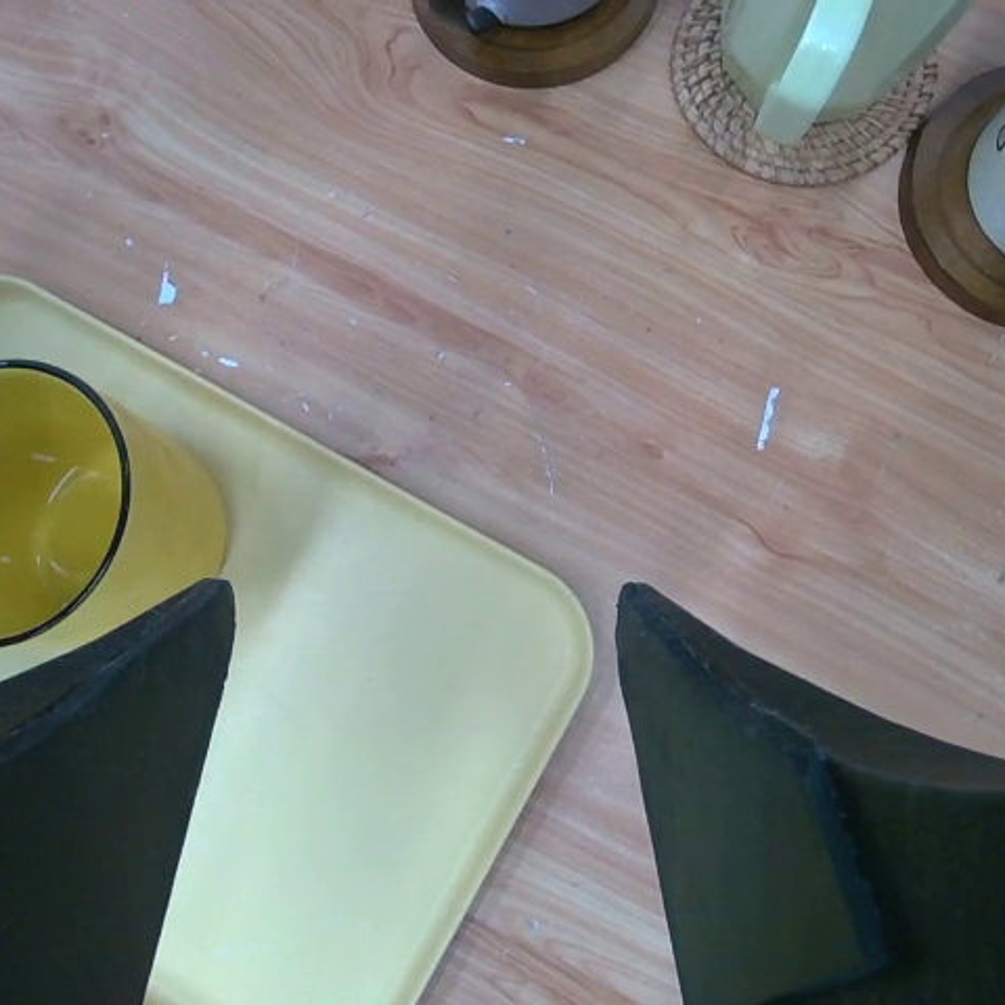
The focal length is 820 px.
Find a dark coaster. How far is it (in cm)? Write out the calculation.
Location: (537, 38)
Edges: (432, 43), (633, 43)
Apparent size = 633 - 432 = 201 px
Actual size ≈ 8.5 cm
Distance = focal length · actual size / apparent size = 820 · 8.5 / 201 = 34.7 cm
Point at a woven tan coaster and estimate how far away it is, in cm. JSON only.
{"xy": [735, 105], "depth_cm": 33.5}
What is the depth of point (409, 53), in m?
0.350
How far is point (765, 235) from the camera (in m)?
0.332
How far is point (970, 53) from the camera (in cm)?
33.7
